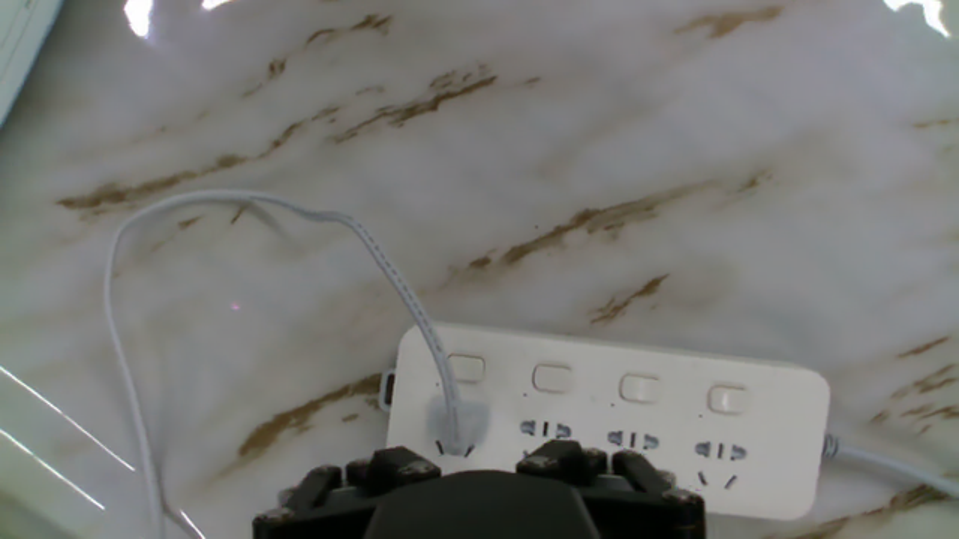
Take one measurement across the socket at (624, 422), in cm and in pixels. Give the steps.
Real size: about 20.7 cm
Endpoints: (393, 396), (822, 446)
Size in pixels = sqrt((822 - 393)^2 + (446 - 396)^2) = 432 px
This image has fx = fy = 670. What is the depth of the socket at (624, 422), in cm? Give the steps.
Depth = focal length * real size / size in pixels = 670 * 20.7 / 432 = 32.1 cm
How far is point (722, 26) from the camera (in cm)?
34.5
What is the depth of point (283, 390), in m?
0.350
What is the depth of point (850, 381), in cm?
35.4
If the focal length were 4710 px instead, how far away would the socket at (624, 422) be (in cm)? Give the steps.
Depth = focal length * real size / size in pixels = 4710 * 20.7 / 432 = 225.7 cm
